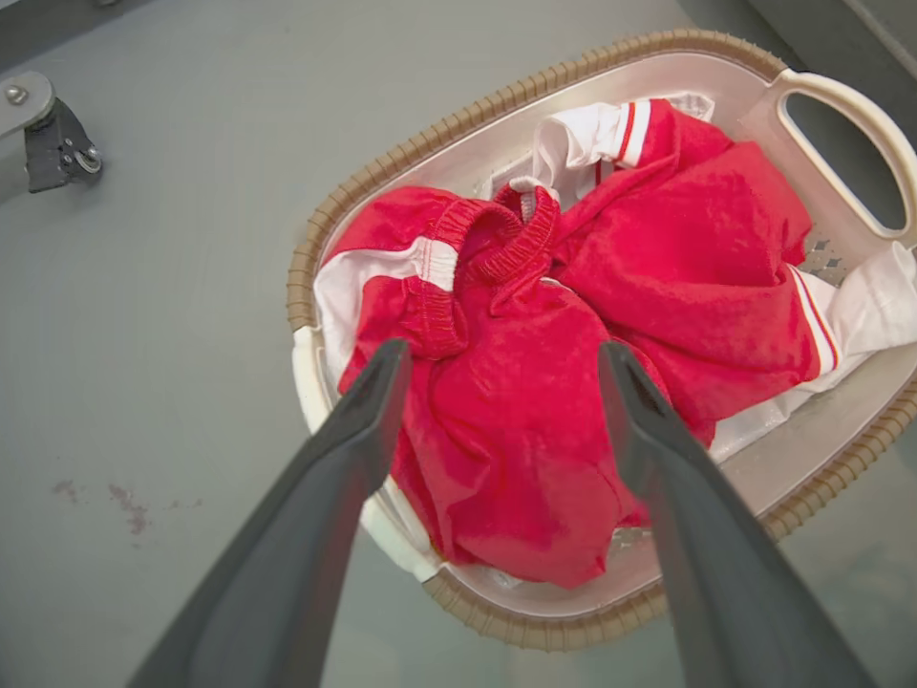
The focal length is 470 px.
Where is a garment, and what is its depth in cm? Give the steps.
Location: (433, 270)
Edges: (405, 189), (561, 585)
Size in the image = √((561 - 405)² + (585 - 189)²) = 426 px
True size ≈ 19.9 cm
Distance = focal length × true size / size in the image = 470 × 19.9 / 426 = 22.0 cm
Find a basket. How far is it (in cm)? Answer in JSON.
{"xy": [798, 466], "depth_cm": 21.7}
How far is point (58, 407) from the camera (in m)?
0.342
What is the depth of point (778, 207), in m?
0.228
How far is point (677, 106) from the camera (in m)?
0.280
